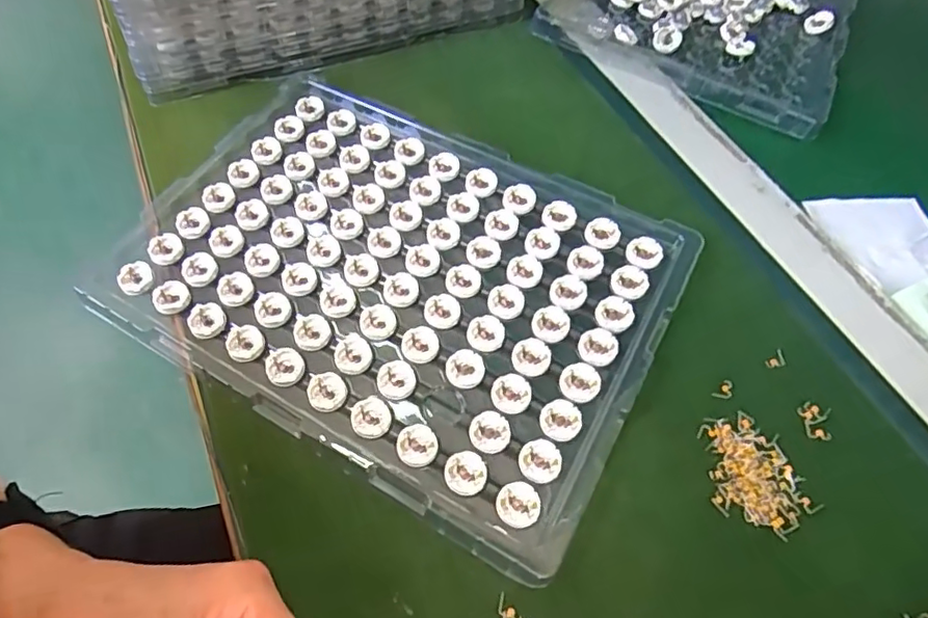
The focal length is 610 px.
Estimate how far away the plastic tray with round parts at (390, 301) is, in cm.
41.1
